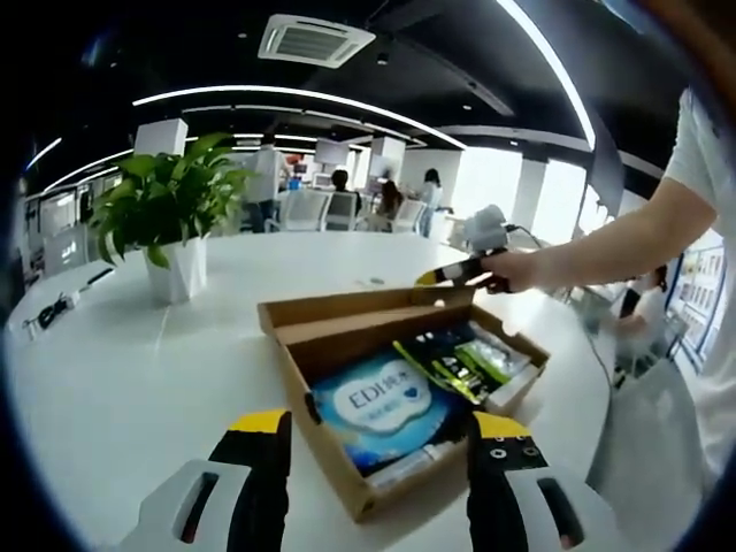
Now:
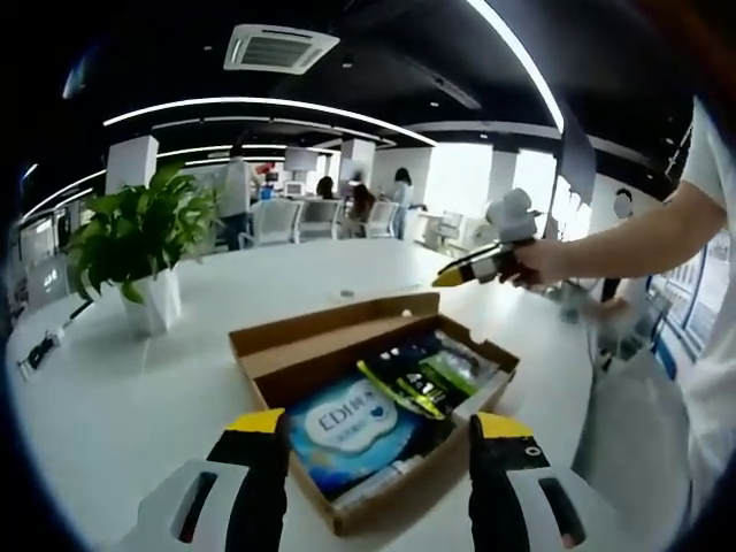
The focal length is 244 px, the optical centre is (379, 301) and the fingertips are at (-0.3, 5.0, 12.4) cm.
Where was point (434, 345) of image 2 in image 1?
[467, 333]
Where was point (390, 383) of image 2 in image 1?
[426, 365]
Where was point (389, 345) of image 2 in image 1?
[424, 328]
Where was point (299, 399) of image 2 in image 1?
[329, 375]
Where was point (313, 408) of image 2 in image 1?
[343, 385]
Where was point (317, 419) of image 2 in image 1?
[348, 396]
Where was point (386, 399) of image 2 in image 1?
[421, 381]
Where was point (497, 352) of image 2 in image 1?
[528, 346]
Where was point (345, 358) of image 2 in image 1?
[381, 335]
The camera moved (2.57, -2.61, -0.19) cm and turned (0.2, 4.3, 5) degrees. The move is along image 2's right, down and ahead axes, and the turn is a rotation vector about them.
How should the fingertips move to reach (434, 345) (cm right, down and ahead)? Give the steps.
Same point in image 1: (467, 333)
Lens distortion: small
Corrected for the turn = (467, 333) rotated by (-0.2, -4.3, -5) degrees = (449, 326)
Disparity in y = 326 - 345 = -19 px
Pixels from centre = 326 - 301 = 25 px
Depth = (focal length × move down - pixels from centre × move ahead) / disparity = (244 × (-2.61) - 25 × (-0.19)) / (-19) = (-636.84 - (-4.75)) / (-19) = -632.09 / (-19) = 33.3 cm
Right of the camera ≈ 7.6 cm
Down from the camera ≈ 6.2 cm
From the fingertips = (right, down, depth) - fingertips = (7.6, 6.2, 33.3) - (-0.3, 5.0, 12.4) = (7.9, 1.2, 20.9) cm
Would the fingertips close on that exact spot? no
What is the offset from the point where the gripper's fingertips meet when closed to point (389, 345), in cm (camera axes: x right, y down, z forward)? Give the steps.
Same point in image 1: (424, 328)
Lens distortion: small
Corrected for the turn = (424, 328) rotated by (-0.2, -4.3, -5) degrees = (408, 325)
Disparity in y = 325 - 345 = -20 px
Pixels from centre = 325 - 301 = 24 px
Depth = (focal length × move down - pixels from centre × move ahead) / disparity = (244 × (-2.61) - 24 × (-0.19)) / (-20) = (-636.84 - (-4.56)) / (-20) = -632.28 / (-20) = 31.6 cm
Right of the camera = (x - centre x) × depth / focal length = (389 - 379) × 31.6 / 244 = 1.3 cm
Down from the camera = (y - centre y) × depth / focal length = (345 - 301) × 31.6 / 244 = 5.7 cm
From the fingertips = (right, down, depth) - fingertips = (1.3, 5.7, 31.6) - (-0.3, 5.0, 12.4) = (1.6, 0.7, 19.2) cm
Would the fingertips close on that exact spot? no
